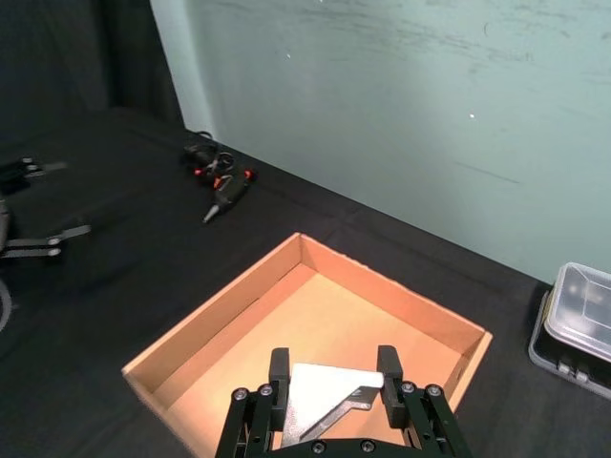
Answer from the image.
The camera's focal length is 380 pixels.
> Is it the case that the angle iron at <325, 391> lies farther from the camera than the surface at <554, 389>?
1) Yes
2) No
2
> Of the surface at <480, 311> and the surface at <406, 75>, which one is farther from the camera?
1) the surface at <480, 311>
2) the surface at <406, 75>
2
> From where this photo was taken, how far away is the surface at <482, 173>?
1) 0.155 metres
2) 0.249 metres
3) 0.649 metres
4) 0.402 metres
3
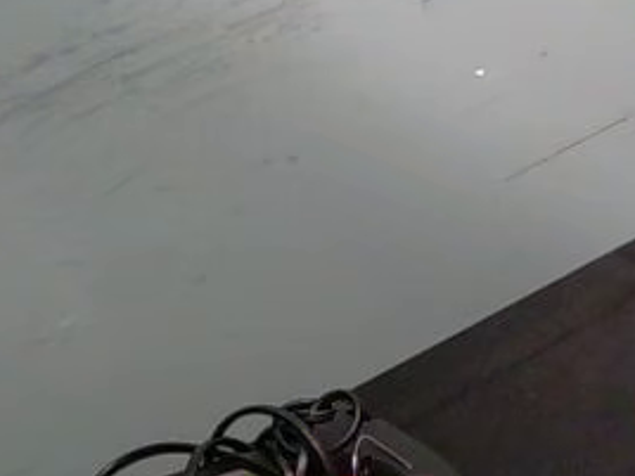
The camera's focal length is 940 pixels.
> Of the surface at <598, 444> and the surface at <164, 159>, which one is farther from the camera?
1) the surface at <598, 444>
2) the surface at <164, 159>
2
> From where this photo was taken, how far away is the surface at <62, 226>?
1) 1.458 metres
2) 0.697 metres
2
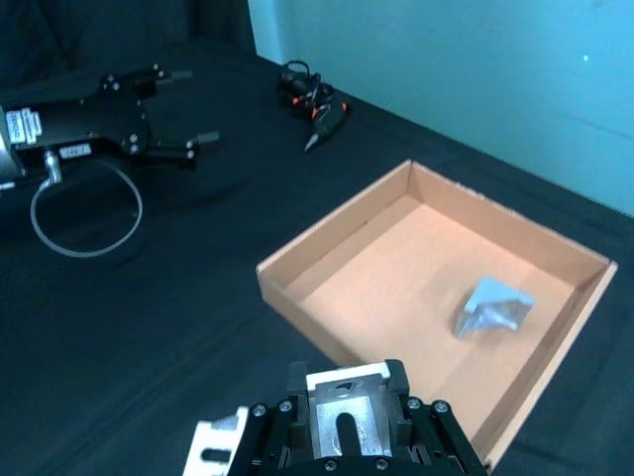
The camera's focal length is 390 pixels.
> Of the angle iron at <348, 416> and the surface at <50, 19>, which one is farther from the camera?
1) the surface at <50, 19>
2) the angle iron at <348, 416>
1
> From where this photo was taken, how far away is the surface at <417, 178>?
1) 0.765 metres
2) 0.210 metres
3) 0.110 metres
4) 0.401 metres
4
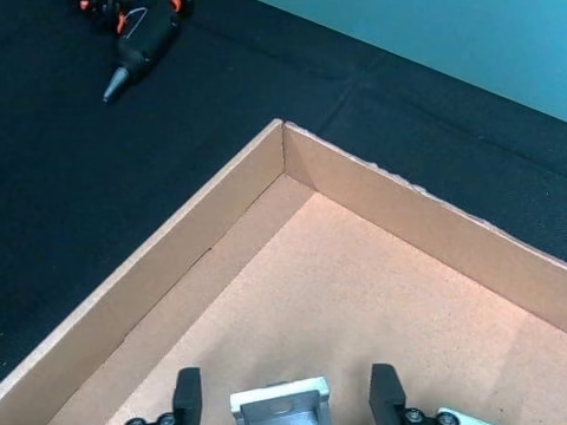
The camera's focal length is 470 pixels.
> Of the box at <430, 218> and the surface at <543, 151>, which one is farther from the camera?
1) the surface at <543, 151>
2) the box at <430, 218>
1
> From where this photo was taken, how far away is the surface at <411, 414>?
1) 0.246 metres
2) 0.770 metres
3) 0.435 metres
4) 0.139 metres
4
